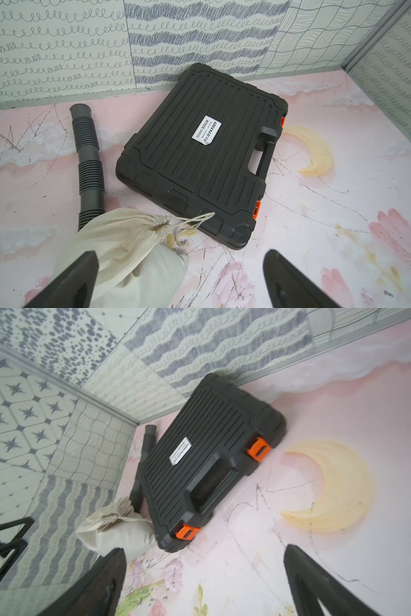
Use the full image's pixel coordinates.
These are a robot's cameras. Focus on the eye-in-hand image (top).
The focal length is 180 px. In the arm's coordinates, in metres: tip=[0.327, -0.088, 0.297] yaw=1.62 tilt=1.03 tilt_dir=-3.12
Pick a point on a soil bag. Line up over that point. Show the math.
Soil bag: pixel (126, 252)
Where the gripper would land: (173, 272)
Error right in the image ~ -0.056 m
Error up in the image ~ 0.017 m
Image right, in the arm's axes = (cos(yaw), sin(yaw)) = (cos(1.62), sin(1.62)) = (-0.049, 0.999)
Image up, in the arm's axes = (-sin(yaw), cos(yaw)) = (-0.999, -0.049)
Move = error right * image right + error up * image up = -0.056 * (-0.049, 0.999) + 0.017 * (-0.999, -0.049) = (-0.014, -0.057) m
New position = tip + move = (0.327, -0.088) + (-0.014, -0.057) = (0.313, -0.145) m
Distance to move = sqrt((-0.014)**2 + (-0.057)**2) = 0.059 m
Lined up already (within 0.02 m)? 0.059 >= 0.02, so no
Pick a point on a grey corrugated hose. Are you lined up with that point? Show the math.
Grey corrugated hose: pixel (88, 156)
Where the gripper would land: (173, 272)
Error right in the image ~ -0.179 m
Error up in the image ~ 0.194 m
Image right, in the arm's axes = (cos(yaw), sin(yaw)) = (cos(1.62), sin(1.62)) = (-0.049, 0.999)
Image up, in the arm's axes = (-sin(yaw), cos(yaw)) = (-0.999, -0.049)
Move = error right * image right + error up * image up = -0.179 * (-0.049, 0.999) + 0.194 * (-0.999, -0.049) = (-0.185, -0.188) m
New position = tip + move = (0.327, -0.088) + (-0.185, -0.188) = (0.142, -0.276) m
Distance to move = sqrt((-0.185)**2 + (-0.188)**2) = 0.264 m
Lined up (within 0.02 m)? 0.264 >= 0.02, so no
